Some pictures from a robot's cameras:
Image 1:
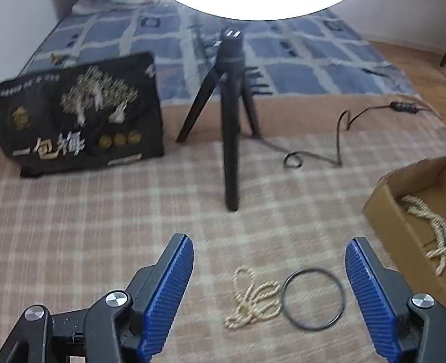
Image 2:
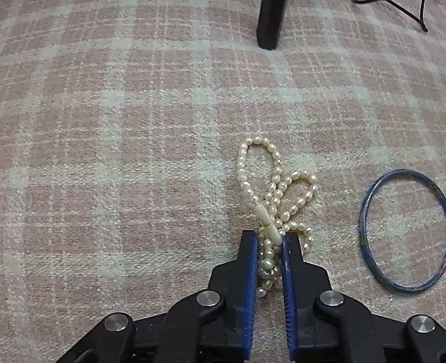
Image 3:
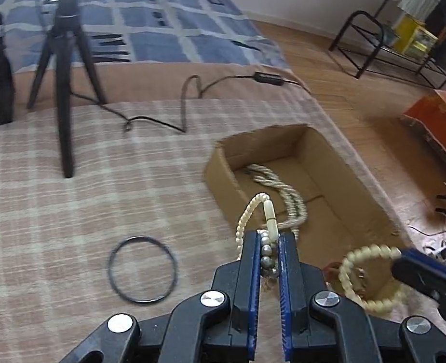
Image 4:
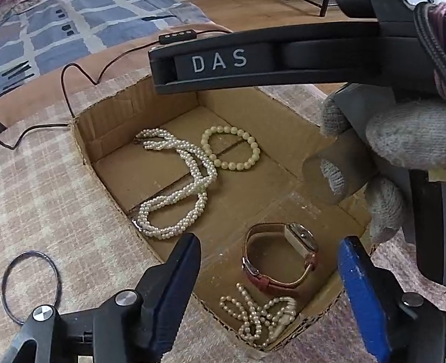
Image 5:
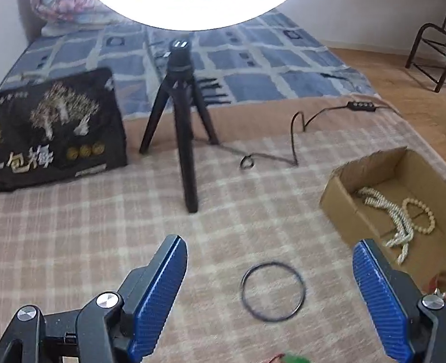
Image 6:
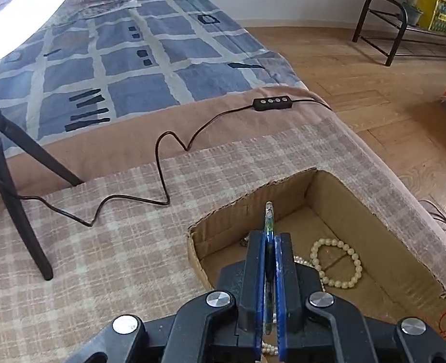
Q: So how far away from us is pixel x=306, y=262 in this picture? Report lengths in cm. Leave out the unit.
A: 29.4
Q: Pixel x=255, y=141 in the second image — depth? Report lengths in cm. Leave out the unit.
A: 14.4
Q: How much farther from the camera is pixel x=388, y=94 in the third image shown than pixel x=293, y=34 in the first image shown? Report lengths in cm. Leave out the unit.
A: 98.3
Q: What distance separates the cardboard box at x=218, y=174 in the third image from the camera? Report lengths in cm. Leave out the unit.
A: 33.1
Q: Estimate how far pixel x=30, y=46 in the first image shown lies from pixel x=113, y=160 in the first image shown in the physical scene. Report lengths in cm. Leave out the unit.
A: 60.7
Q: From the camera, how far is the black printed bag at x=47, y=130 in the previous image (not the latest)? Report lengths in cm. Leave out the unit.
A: 34.3
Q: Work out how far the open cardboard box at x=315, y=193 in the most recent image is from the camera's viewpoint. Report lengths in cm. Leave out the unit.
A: 33.3
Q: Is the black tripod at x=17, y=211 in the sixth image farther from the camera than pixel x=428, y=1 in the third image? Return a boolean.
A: False
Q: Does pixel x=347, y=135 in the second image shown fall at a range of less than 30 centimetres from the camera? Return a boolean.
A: True
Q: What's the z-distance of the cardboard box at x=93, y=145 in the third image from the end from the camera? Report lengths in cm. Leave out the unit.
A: 28.8
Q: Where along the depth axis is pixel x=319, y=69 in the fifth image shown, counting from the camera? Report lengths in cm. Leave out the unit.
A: 73.4
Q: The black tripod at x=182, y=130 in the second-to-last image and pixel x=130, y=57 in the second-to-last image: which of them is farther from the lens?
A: pixel x=130, y=57 in the second-to-last image
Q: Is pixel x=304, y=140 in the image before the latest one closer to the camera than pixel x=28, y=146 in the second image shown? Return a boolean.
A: False
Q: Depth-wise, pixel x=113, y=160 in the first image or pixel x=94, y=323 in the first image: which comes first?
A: pixel x=94, y=323 in the first image
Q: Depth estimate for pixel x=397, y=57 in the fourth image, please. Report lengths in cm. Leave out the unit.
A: 6.8
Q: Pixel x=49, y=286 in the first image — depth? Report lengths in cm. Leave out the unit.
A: 27.8
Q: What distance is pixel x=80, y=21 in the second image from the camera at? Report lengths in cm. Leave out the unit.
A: 15.8
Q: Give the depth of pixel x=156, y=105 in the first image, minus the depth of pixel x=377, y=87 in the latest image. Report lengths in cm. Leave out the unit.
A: -89.7
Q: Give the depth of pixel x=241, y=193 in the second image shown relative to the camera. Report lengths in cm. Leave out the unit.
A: 13.5
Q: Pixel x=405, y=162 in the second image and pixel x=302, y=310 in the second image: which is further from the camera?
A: pixel x=405, y=162 in the second image
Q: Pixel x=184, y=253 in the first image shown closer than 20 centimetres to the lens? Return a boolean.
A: True
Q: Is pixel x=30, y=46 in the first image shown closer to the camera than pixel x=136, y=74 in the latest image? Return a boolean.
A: False
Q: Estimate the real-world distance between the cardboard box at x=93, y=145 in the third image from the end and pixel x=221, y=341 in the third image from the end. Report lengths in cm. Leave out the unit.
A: 22.0
